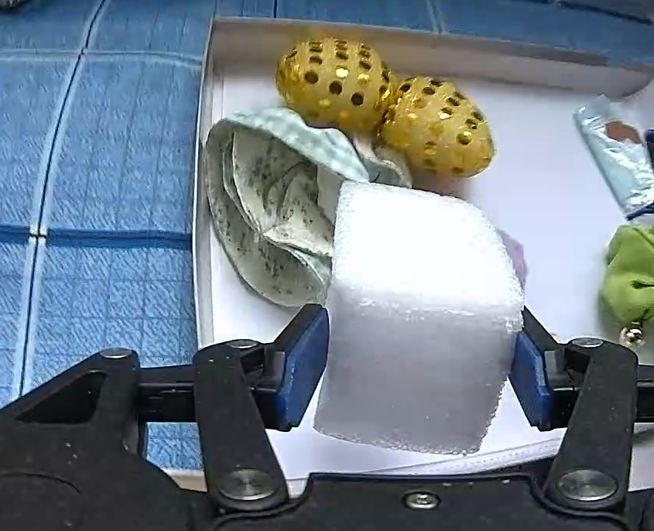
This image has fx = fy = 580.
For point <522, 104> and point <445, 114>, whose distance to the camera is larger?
Point <522, 104>
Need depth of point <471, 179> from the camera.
0.300 m
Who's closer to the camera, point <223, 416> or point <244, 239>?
Point <223, 416>
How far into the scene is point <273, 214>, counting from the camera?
0.236 m
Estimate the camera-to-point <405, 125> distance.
0.244 m
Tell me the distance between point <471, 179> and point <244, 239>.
0.128 m
